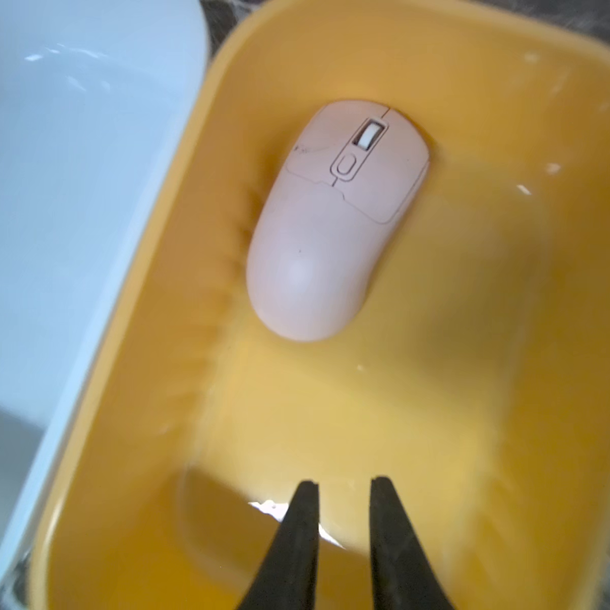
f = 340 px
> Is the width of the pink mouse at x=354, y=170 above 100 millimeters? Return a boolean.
false
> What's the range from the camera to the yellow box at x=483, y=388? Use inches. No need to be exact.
around 6 inches
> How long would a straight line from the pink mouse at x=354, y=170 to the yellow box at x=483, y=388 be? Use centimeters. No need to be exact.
around 11 centimeters
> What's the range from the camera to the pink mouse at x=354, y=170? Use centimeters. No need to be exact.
around 14 centimeters
